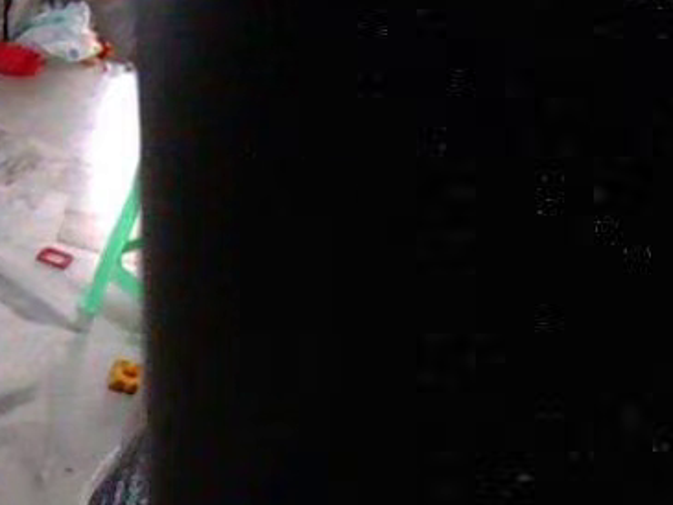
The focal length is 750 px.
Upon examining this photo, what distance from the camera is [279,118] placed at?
0.164ft

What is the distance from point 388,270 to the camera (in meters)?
0.05

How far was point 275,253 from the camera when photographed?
2.04 inches

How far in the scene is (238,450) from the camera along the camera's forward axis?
0.06 m

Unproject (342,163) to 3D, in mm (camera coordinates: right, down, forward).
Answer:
(0, -6, 51)

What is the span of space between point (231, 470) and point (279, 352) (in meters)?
0.01

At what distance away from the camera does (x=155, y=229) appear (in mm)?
51

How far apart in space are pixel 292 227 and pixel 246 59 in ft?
0.04

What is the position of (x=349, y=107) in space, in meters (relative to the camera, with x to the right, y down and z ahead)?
(0.001, -0.009, 0.051)

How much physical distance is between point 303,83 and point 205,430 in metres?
0.03

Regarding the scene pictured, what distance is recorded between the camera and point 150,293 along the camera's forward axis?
5.2 cm

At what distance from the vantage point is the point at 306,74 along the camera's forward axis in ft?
0.16

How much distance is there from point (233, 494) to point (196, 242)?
2.1 cm

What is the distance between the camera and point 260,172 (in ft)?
0.17

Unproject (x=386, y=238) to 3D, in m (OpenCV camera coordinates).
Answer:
(0.003, -0.001, 0.053)

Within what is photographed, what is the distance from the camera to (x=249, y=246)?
5.1cm
